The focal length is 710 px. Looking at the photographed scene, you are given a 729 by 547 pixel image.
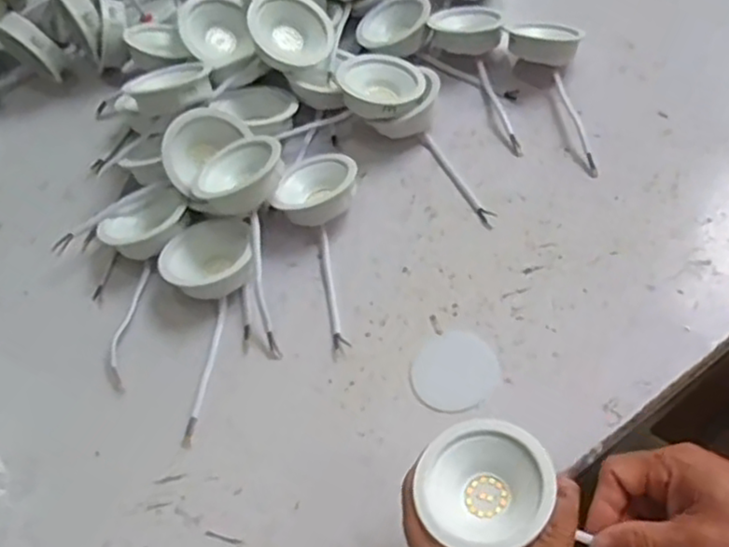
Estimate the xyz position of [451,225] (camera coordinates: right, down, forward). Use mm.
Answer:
(69, -38, 553)

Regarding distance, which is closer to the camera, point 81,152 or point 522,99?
point 522,99

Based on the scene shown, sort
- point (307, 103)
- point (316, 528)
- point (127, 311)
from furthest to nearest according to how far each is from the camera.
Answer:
point (307, 103) → point (127, 311) → point (316, 528)

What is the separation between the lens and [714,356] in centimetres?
45.4

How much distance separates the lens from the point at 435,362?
49.3cm

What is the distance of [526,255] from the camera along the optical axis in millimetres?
525

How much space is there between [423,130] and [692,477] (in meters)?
0.367

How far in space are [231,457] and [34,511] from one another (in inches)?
5.20

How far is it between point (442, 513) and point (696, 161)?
1.197ft

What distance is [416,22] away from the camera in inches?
25.73

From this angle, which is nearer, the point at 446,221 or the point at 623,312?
the point at 623,312

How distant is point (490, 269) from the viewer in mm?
525

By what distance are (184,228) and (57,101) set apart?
9.53 inches

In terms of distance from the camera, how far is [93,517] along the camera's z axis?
485 millimetres

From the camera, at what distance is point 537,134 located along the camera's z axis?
0.585m

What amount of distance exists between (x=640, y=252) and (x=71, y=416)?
1.403 ft

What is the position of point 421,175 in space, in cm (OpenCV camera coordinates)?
(4.8, -8.0, 58.3)

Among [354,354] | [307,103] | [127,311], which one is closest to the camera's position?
[354,354]

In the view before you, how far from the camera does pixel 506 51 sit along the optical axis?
0.625 meters

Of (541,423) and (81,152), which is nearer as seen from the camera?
(541,423)

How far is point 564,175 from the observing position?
1.833ft

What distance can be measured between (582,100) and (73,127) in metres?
0.461

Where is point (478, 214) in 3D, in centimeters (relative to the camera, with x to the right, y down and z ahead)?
(9.1, -4.7, 55.2)
